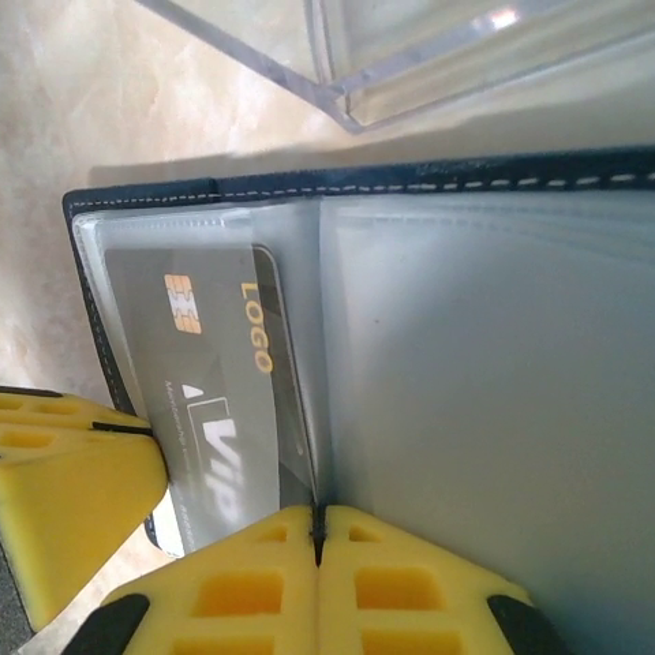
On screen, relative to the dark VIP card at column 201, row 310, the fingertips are lower.
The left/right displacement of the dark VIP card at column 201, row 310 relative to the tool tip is 0.02 m left.
